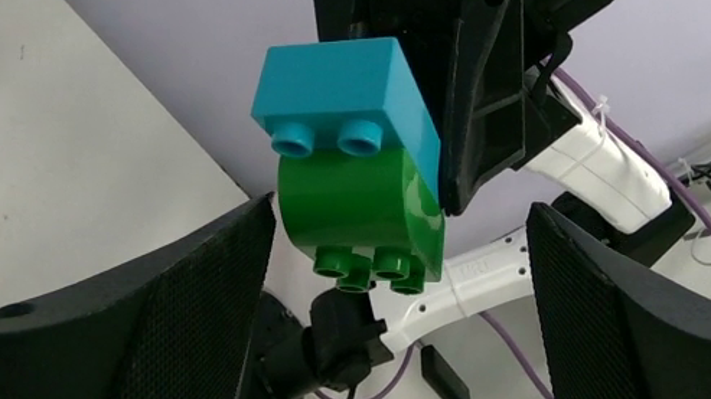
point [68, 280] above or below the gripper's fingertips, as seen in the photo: below
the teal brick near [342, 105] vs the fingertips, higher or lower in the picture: higher
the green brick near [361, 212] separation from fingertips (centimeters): 2.4
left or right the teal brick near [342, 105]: left
